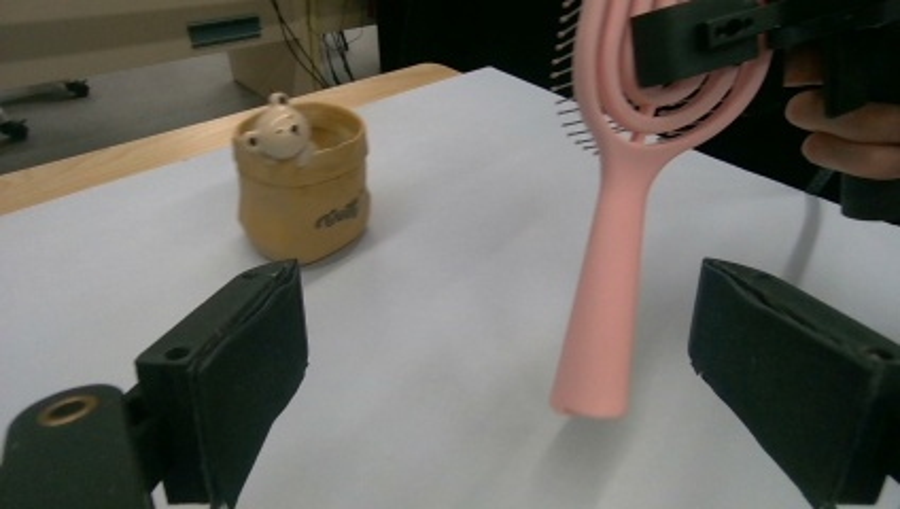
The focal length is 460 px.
- the handle at <589, 395> length estimate: 9.3 cm.
- the handle at <589, 395> width: 2.2 cm.
